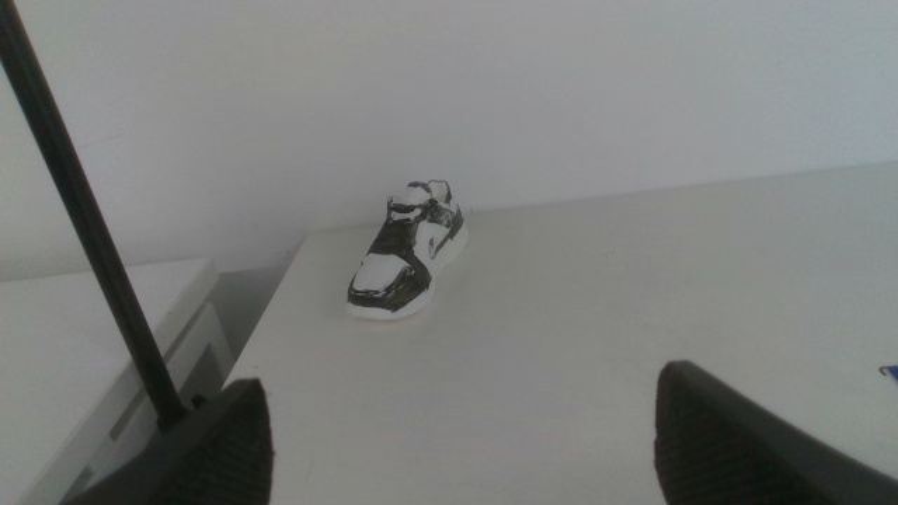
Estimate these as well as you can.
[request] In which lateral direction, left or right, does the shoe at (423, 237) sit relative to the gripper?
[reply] Left
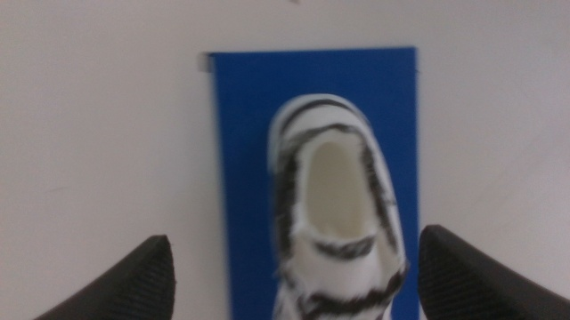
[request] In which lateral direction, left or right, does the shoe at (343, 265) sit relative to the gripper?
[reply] Right
